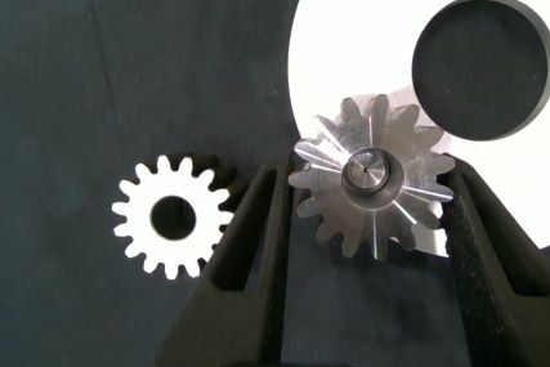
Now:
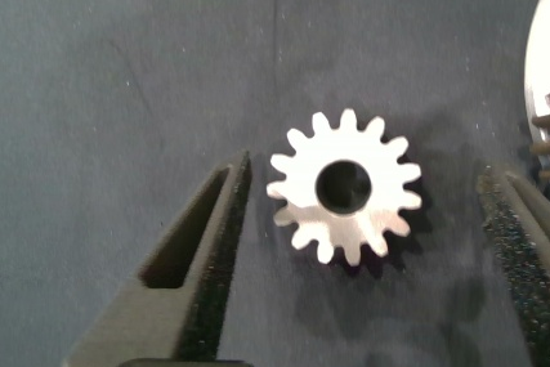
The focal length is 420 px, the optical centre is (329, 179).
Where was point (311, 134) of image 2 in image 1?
[160, 171]
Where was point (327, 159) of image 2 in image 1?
[155, 197]
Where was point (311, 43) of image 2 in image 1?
[142, 96]
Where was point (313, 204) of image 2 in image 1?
[153, 235]
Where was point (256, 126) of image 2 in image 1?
[115, 174]
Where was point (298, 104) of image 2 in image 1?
[144, 149]
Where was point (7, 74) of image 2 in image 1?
out of view
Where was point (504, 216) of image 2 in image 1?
on the gripper
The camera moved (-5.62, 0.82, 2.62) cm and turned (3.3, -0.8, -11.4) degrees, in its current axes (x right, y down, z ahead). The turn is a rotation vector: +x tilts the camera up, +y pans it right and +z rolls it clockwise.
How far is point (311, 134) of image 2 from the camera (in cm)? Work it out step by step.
In image 1: (160, 171)
Lens distortion: small
With the camera's turn undone = (160, 171) rotated by (-3.3, 0.8, 11.4) degrees = (170, 163)
Shift in x = 170 − 311 = -141 px
Pixels from centre = 170 − 329 = -159 px
Depth = (focal length × move right − pixels from centre × move ahead) / shift = (420 × (-5.62) − (-159) × 2.62) / (-141) = (-2360.4 − (-416.58)) / (-141) = -1943.82 / (-141) = 13.8 cm
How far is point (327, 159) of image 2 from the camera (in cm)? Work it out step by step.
In image 1: (155, 197)
Lens distortion: small
With the camera's turn undone = (155, 197) rotated by (-3.3, 0.8, 11.4) degrees = (159, 187)
Shift in x = 159 − 327 = -168 px
Pixels from centre = 159 − 329 = -170 px
Depth = (focal length × move right − pixels from centre × move ahead) / shift = (420 × (-5.62) − (-170) × 2.62) / (-168) = (-2360.4 − (-445.4)) / (-168) = -1915 / (-168) = 11.4 cm
